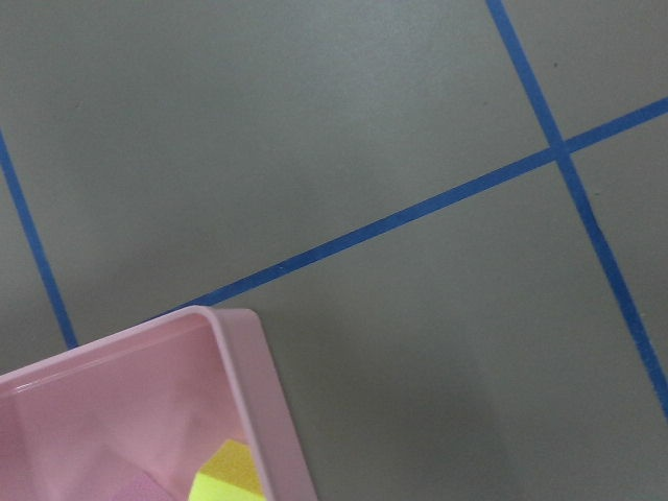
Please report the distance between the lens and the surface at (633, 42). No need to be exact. 34 centimeters
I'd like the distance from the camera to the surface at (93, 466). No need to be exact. 38 centimeters
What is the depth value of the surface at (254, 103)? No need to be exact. 37 centimeters
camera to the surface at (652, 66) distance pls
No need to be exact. 33 centimeters
